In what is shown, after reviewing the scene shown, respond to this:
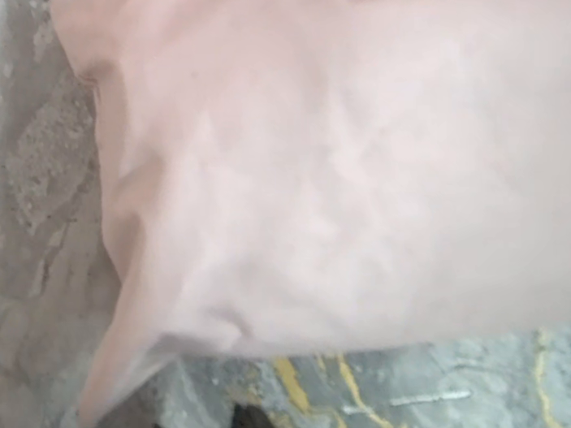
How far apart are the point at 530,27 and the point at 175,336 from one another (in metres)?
0.065

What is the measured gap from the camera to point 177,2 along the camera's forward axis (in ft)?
0.275

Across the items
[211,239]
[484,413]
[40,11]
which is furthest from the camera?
[484,413]

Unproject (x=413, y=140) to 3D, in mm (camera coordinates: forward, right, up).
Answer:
(87, 17, 10)

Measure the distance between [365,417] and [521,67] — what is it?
0.074 m

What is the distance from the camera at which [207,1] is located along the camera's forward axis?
84 millimetres

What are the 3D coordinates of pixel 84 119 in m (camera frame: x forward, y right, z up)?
(0.112, -0.043, 0.018)

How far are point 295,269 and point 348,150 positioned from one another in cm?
1.8

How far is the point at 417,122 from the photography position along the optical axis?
8.6 centimetres

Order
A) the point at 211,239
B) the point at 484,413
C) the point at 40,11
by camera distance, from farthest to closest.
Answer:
1. the point at 484,413
2. the point at 40,11
3. the point at 211,239

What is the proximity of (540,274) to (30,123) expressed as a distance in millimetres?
93

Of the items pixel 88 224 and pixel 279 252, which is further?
pixel 88 224

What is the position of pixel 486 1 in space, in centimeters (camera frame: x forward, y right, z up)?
(8.8, 2.7, 2.9)

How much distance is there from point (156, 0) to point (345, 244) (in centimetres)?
4.5

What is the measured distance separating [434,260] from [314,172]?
0.022m

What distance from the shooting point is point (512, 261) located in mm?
97

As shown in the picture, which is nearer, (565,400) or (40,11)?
(40,11)

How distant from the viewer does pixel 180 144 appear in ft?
0.258

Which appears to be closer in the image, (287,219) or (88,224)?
(287,219)

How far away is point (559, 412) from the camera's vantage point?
14.3cm

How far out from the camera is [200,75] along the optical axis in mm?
80

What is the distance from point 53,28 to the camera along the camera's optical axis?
10.9cm

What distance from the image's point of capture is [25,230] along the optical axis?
0.109 m
